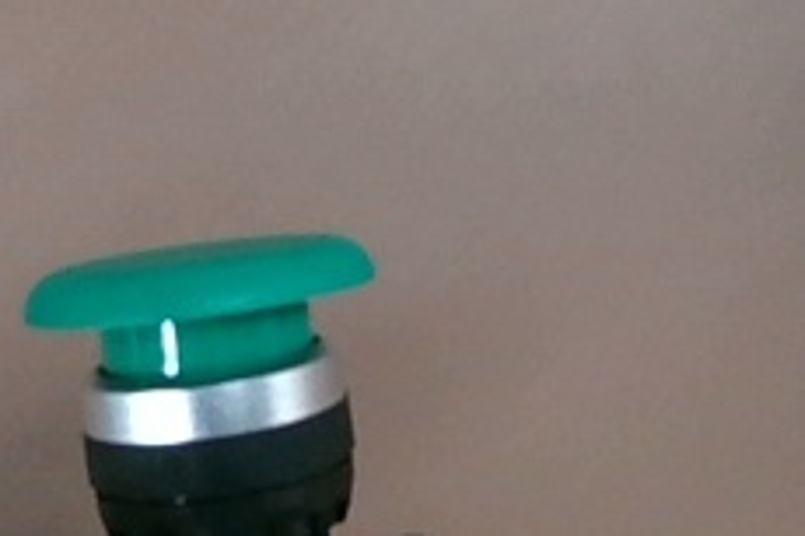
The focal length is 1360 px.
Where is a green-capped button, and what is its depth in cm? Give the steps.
Position in the image: (204, 310)
Edge pixels: (193, 248), (211, 379)
Size in pixels = √((211 - 193)² + (379 - 248)²) = 132 px
Physical size ≈ 1.5 cm
Depth = focal length × physical size / size in pixels = 1360 × 1.5 / 132 = 15.5 cm
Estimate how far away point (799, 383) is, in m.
0.376
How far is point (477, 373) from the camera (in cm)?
37.9
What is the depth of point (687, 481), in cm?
37.7
